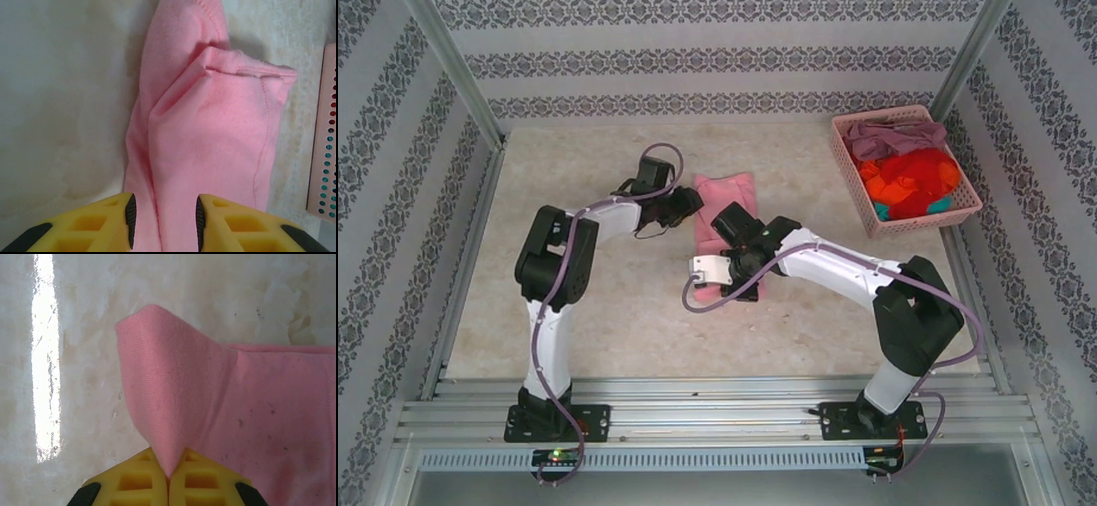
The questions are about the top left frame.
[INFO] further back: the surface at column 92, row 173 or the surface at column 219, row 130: surface at column 219, row 130
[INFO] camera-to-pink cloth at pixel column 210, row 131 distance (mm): 115
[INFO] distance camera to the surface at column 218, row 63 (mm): 108
